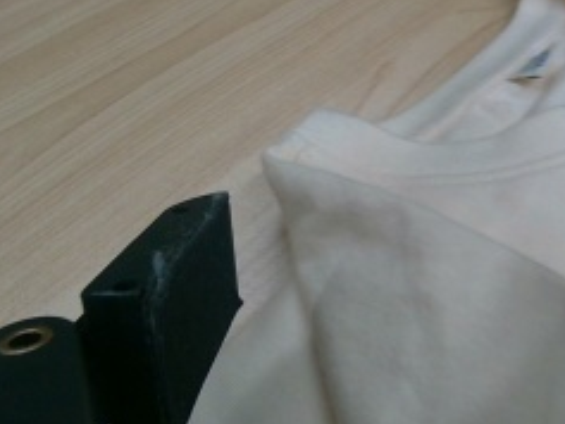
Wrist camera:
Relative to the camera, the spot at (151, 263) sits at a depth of 0.081 m.
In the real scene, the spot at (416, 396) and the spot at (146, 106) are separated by 0.145 m, point to point.
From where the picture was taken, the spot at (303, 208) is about 0.158 m away.
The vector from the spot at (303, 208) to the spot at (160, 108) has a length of 0.076 m.
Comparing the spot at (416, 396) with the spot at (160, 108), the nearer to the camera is the spot at (416, 396).
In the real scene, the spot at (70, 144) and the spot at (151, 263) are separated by 0.130 m, point to point.
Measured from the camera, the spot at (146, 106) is 0.202 m away.
